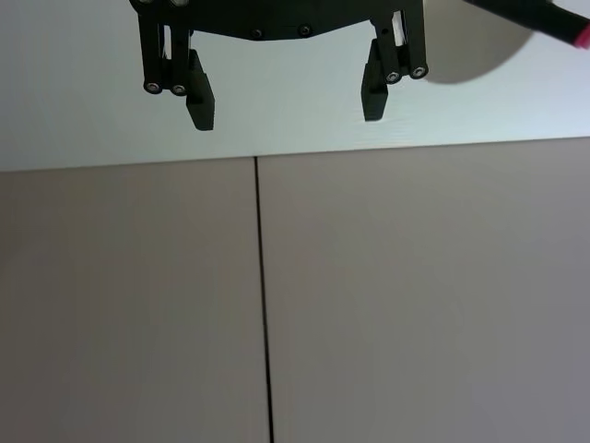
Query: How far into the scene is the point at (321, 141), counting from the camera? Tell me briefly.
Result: The depth is 45.3 cm.
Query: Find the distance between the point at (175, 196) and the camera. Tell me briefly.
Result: 42.4 cm.
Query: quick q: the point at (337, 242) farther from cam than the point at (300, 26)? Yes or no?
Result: Yes.
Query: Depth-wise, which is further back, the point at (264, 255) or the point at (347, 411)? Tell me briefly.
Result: The farther one is the point at (264, 255).
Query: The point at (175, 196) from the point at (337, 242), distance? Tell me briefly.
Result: It's about 19.5 cm.
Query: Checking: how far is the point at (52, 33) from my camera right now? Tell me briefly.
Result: Maybe 31.7 cm.
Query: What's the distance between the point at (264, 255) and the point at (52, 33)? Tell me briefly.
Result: Somewhere around 28.0 cm.
